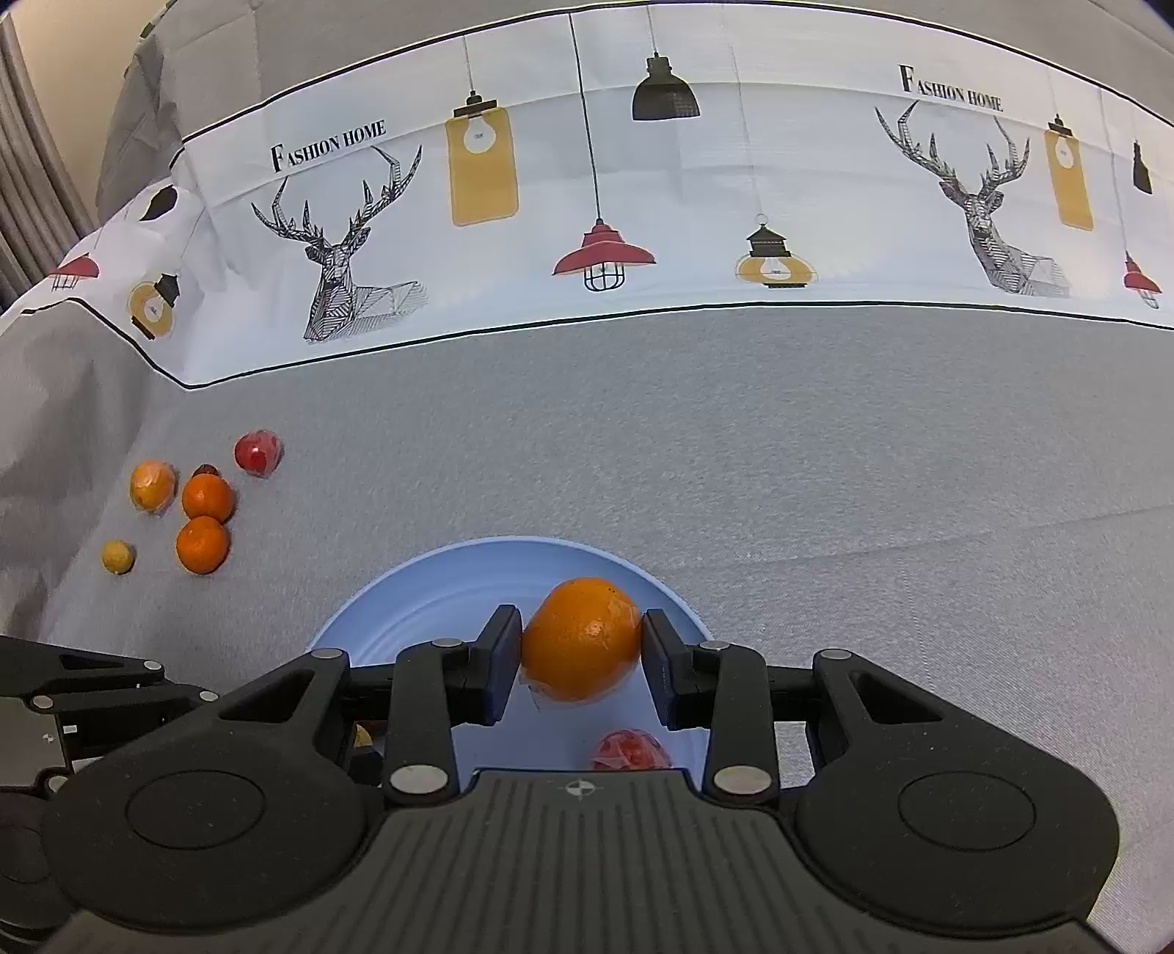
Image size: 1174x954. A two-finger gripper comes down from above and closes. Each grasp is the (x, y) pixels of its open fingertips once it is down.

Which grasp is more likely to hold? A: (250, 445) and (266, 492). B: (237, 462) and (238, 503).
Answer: A

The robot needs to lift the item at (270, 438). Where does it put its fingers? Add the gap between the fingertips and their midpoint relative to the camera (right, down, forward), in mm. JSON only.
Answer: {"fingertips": [[227, 477], [298, 451]], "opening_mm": 66, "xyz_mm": [-229, -19, 343]}

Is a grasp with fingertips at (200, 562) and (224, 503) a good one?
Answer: No

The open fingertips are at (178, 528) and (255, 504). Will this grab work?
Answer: Yes

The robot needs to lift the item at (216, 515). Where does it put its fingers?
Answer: [[184, 585], [241, 482]]

